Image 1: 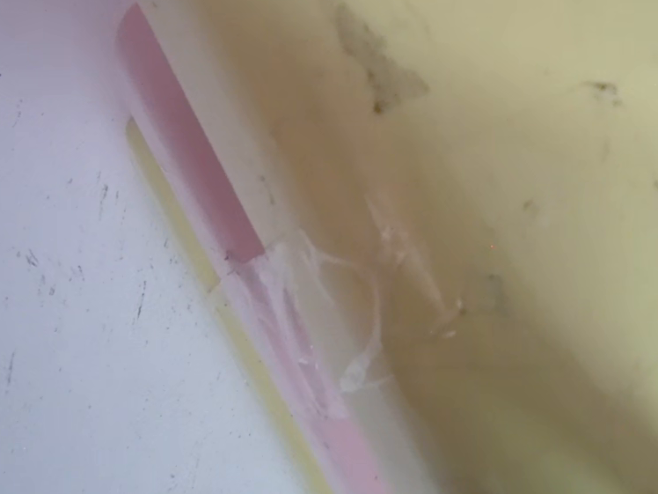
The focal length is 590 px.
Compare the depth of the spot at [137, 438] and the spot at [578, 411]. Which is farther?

The spot at [137, 438].

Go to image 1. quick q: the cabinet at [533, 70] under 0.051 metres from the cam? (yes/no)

No.

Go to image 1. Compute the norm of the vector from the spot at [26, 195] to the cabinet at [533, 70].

0.253 metres.

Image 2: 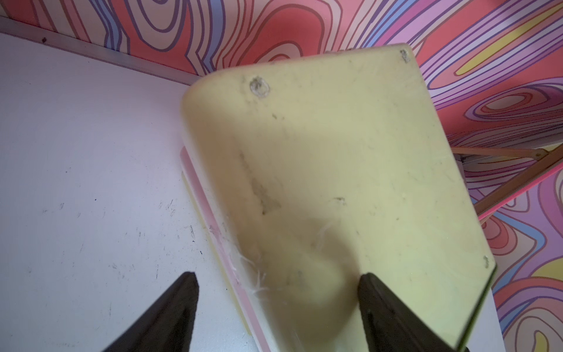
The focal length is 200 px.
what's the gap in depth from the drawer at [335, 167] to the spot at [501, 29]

0.181 metres.

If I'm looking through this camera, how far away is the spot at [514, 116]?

0.484 metres.

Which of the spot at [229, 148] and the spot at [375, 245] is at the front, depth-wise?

The spot at [229, 148].

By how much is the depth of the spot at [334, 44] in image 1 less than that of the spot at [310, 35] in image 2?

0.197 metres.

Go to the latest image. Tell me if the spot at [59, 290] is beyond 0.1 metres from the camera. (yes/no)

Yes.

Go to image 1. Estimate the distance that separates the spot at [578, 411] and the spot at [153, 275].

0.240 metres.

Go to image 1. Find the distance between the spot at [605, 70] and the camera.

0.096 metres.

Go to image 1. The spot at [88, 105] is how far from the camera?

0.301 metres.

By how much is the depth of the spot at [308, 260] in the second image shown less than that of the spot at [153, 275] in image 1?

0.216 metres.

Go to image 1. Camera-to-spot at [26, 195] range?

0.290 metres.

